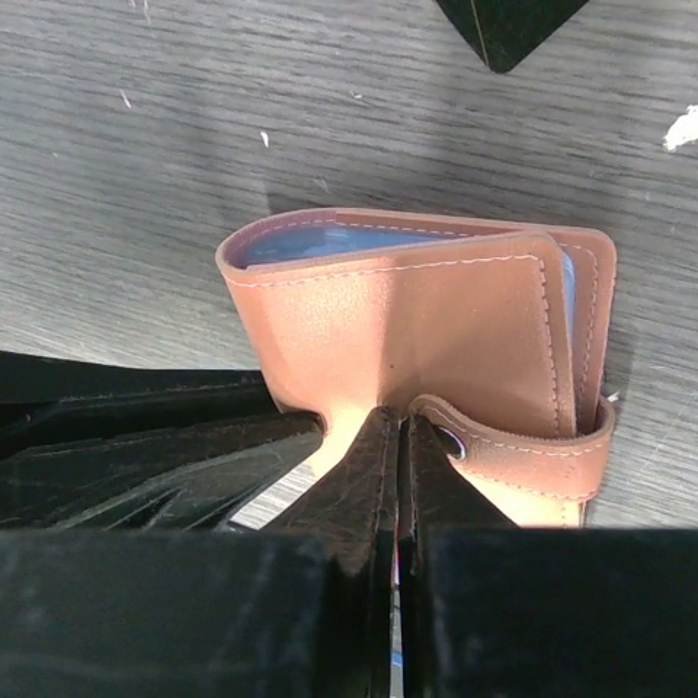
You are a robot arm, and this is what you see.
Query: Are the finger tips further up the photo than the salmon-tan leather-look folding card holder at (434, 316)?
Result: no
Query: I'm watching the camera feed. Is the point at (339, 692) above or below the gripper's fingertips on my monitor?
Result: below
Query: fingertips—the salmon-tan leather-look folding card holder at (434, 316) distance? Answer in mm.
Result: 36
